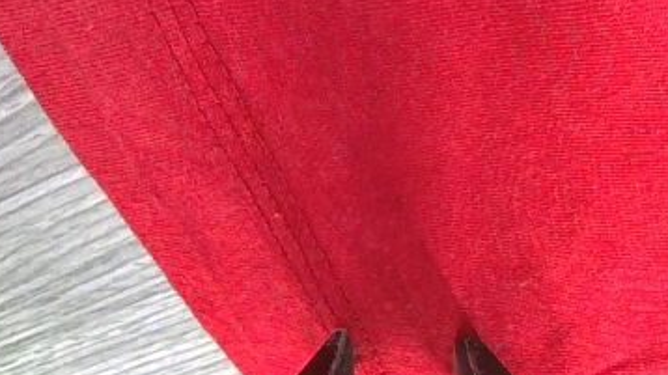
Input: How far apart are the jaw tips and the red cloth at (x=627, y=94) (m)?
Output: 0.066 metres
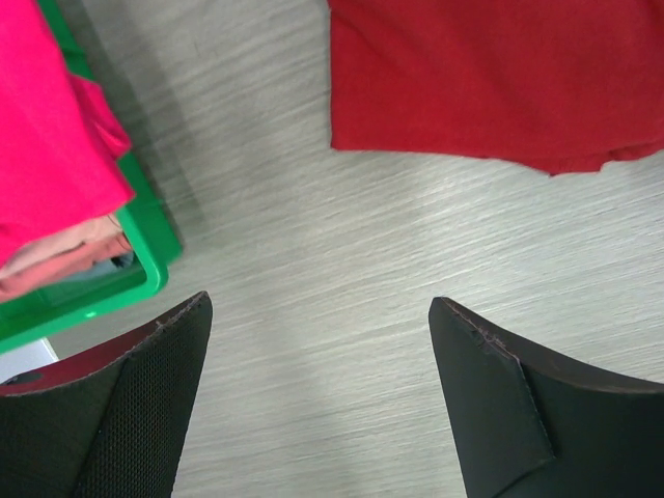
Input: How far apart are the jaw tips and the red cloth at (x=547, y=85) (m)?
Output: 0.232 metres
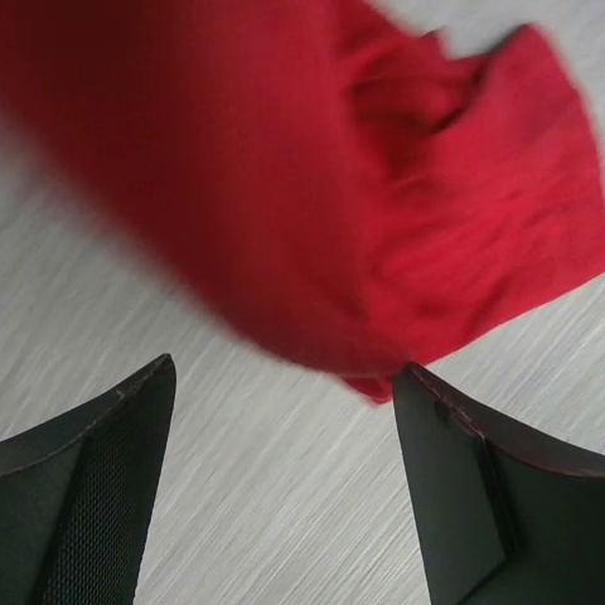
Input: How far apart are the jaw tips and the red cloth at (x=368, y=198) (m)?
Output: 0.093 metres
